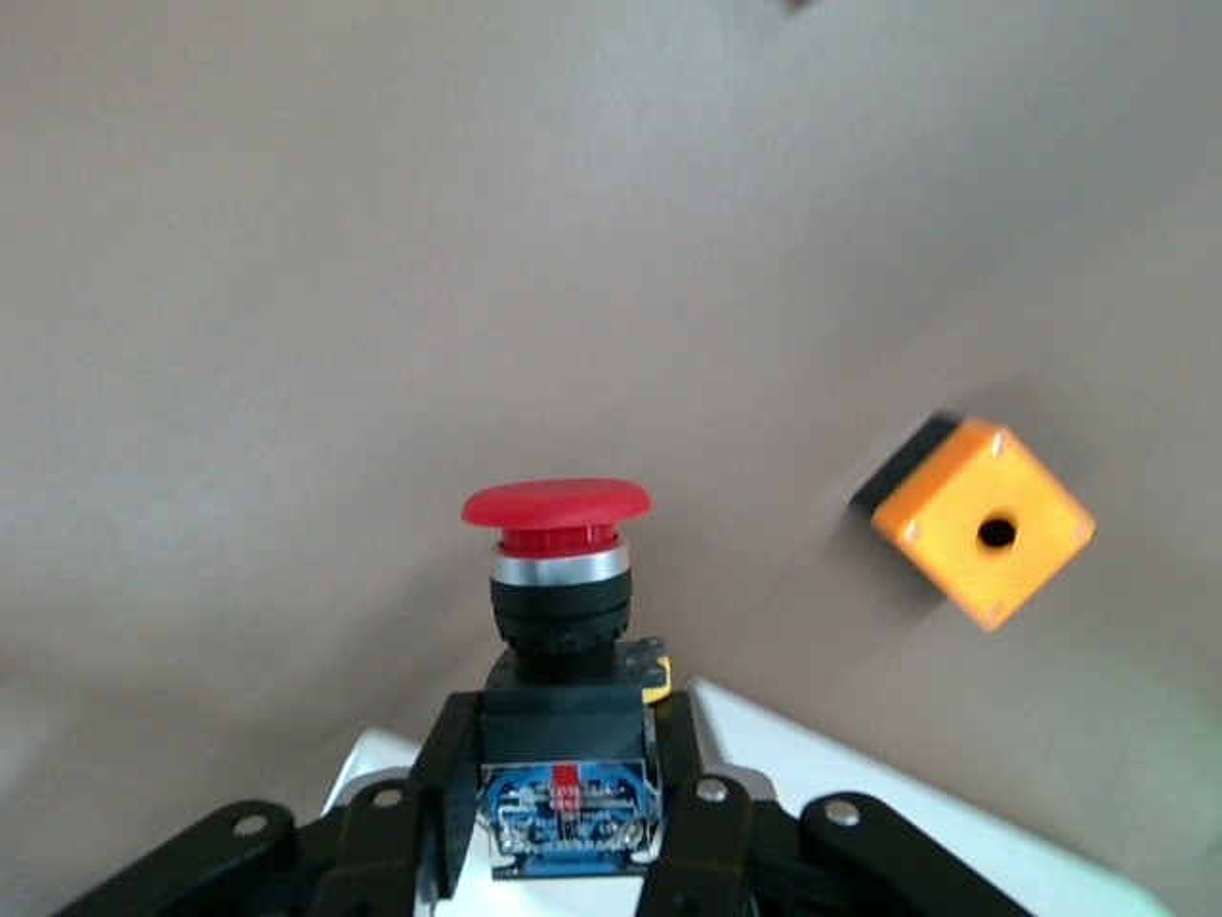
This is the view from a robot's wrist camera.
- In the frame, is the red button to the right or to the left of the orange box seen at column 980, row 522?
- Left.
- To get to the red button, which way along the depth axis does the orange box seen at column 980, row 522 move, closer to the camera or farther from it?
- Closer.
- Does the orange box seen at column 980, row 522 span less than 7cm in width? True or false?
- False.
